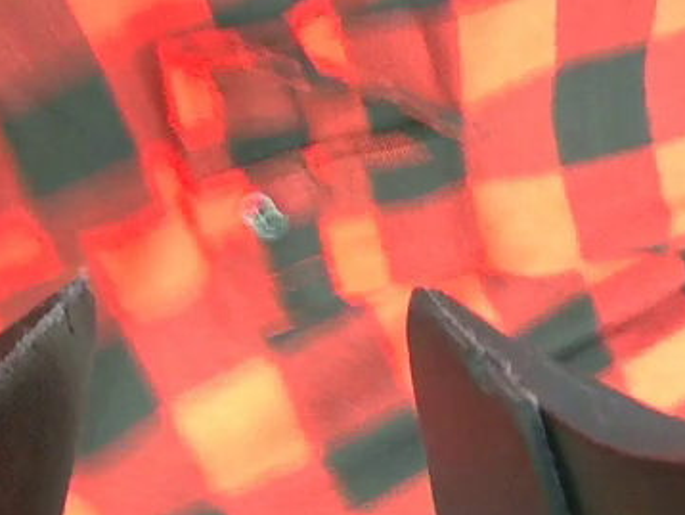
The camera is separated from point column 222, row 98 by 23.5 cm.
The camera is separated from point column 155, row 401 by 26.9 cm.
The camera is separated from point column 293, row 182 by 25.3 cm.
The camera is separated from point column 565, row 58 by 26.2 cm.
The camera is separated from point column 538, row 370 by 10.2 cm.
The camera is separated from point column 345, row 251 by 27.2 cm.
